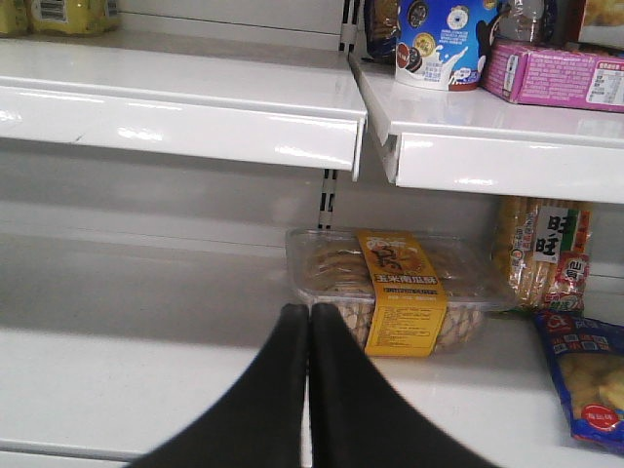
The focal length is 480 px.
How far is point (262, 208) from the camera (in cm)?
68.1
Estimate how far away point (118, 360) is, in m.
0.498
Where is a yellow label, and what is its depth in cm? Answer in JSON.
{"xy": [410, 296], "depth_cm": 48.4}
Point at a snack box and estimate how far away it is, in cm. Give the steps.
Position in the image: (523, 73)
Endpoints: (551, 106), (558, 50)
Size in the image = sqrt((558 - 551)**2 + (106 - 50)**2) = 56 px
True size ~ 3.7 cm
Depth = focal length * true size / size in the image = 480 * 3.7 / 56 = 31.7 cm
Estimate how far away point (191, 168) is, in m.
0.660
